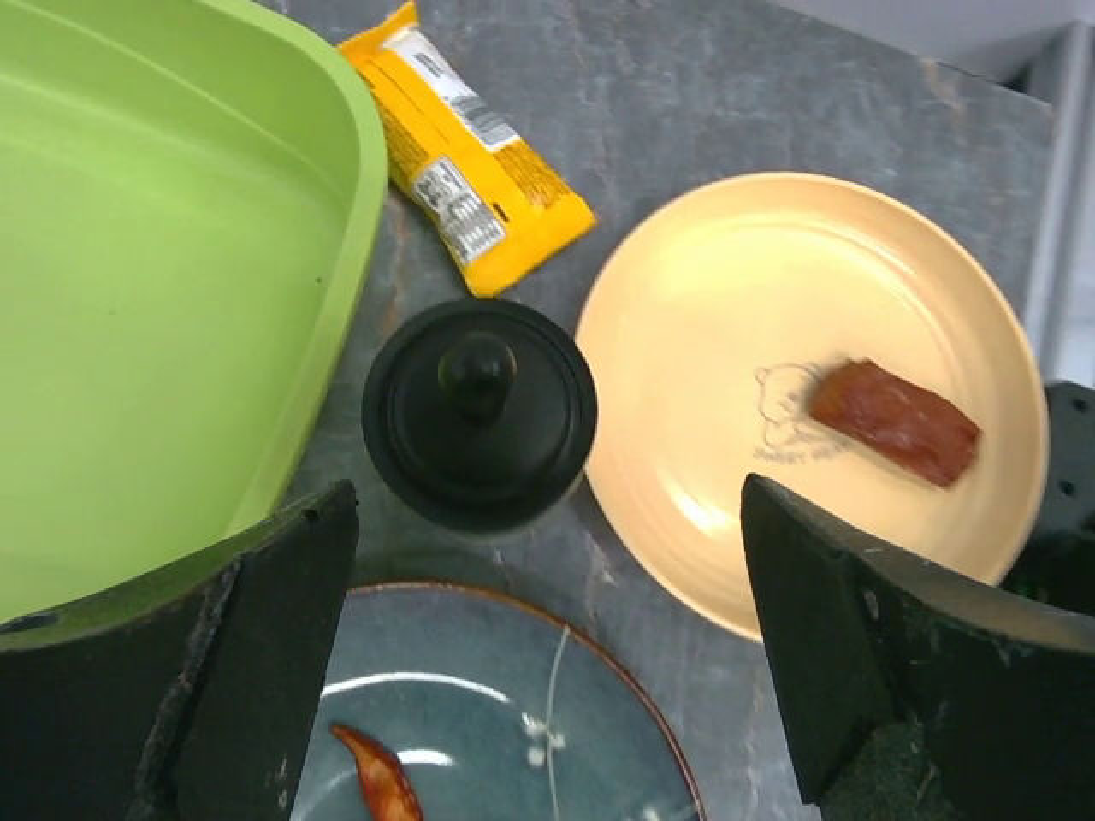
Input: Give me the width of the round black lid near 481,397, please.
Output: 6.1 cm
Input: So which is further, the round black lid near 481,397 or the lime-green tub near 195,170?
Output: the lime-green tub
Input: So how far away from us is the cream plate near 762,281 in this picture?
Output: 30.2 cm
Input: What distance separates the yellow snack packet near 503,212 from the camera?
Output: 28.6 cm
